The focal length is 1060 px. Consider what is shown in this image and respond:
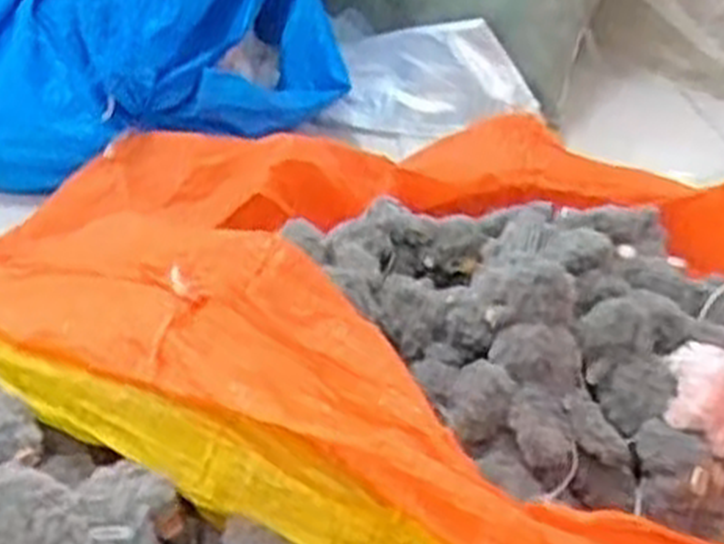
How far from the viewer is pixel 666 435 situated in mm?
1117

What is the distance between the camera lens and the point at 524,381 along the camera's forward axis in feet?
3.60

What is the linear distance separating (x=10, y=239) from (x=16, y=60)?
346 mm

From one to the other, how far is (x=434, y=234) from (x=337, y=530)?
0.62 m

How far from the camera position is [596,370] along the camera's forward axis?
3.773ft

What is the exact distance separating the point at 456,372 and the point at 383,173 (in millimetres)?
521

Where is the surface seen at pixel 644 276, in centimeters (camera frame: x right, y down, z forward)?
(33.6, 0.4, 130.1)

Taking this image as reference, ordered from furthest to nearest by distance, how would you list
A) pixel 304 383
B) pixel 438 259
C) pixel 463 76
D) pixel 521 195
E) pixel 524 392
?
pixel 463 76 > pixel 521 195 > pixel 438 259 > pixel 524 392 > pixel 304 383

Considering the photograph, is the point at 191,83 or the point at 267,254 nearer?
the point at 267,254

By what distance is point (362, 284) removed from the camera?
46.35 inches

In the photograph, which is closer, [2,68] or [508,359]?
[508,359]

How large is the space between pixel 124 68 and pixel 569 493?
2.933 ft

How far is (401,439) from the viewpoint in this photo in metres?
0.69

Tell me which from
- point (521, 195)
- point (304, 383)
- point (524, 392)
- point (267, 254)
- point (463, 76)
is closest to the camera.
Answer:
point (304, 383)

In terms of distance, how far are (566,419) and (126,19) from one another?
0.89 metres

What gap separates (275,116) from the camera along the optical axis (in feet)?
5.43

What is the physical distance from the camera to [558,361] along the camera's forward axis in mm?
1125

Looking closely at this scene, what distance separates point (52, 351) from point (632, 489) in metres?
0.59

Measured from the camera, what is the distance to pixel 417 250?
4.480ft

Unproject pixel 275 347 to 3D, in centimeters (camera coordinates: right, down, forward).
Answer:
(-6.5, 5.5, 78.6)

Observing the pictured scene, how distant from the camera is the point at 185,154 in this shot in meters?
1.52

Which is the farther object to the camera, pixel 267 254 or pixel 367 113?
pixel 367 113

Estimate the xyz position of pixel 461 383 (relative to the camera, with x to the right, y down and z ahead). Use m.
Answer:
(0.100, 0.112, 1.106)
